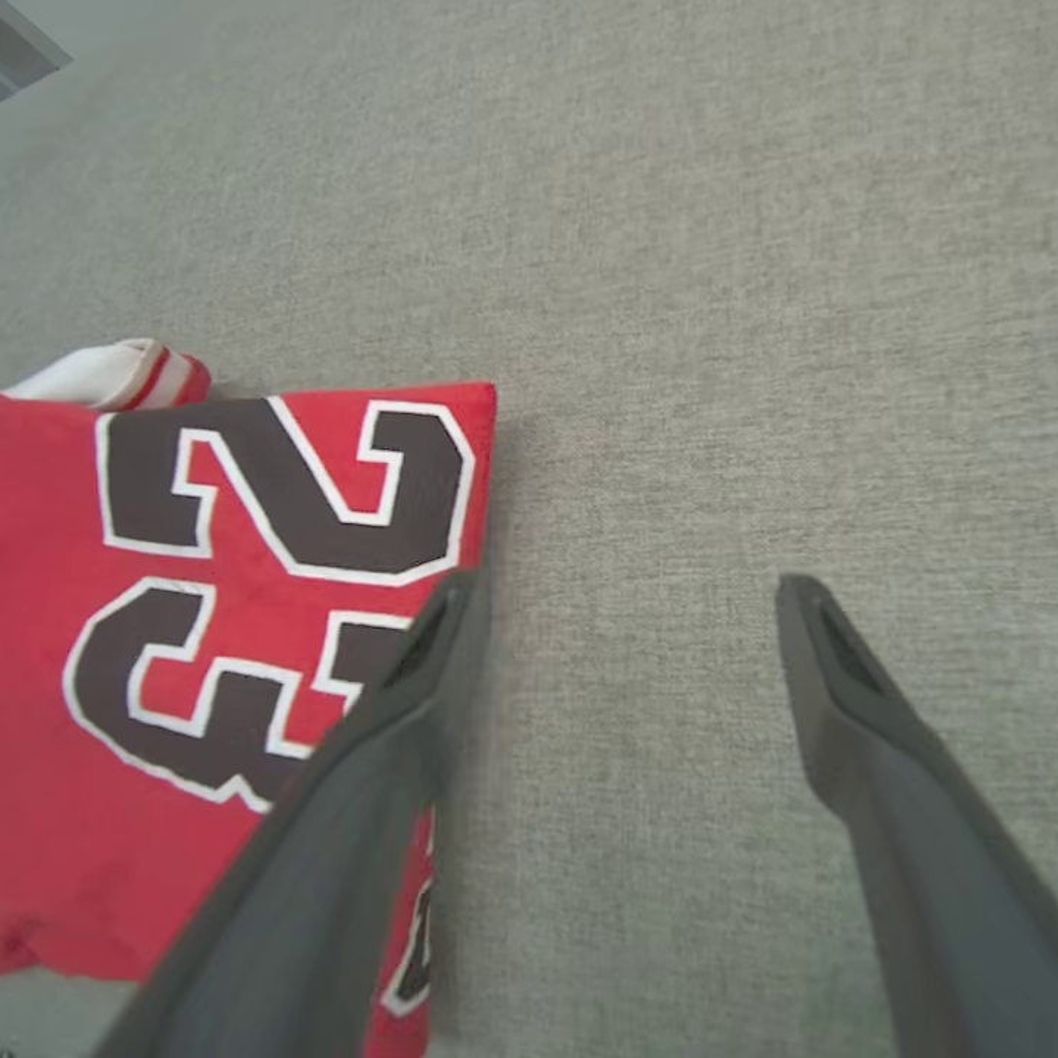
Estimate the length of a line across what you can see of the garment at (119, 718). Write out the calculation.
Actual size ≈ 15.8 cm
Edges: (88, 973), (166, 350)
Apparent size = √((166 − 88)² + (973 − 350)²) = 628 px
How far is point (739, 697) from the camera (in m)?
0.142
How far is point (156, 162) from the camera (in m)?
0.290
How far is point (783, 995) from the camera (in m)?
0.128
